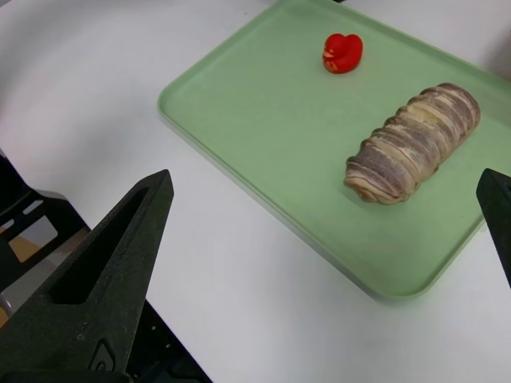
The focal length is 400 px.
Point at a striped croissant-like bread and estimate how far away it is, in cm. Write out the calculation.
Position in the image: (407, 146)
Opposite edges: (387, 119), (437, 168)
Size in pixels = √((437 − 387)² + (168 − 119)²) = 70 px
Actual size ≈ 6.6 cm
Depth = focal length × actual size / size in pixels = 400 × 6.6 / 70 = 37.7 cm
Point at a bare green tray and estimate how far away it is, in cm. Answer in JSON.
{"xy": [276, 116], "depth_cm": 45.6}
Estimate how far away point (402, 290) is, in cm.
34.2
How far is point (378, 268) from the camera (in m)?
0.35
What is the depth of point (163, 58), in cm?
54.1
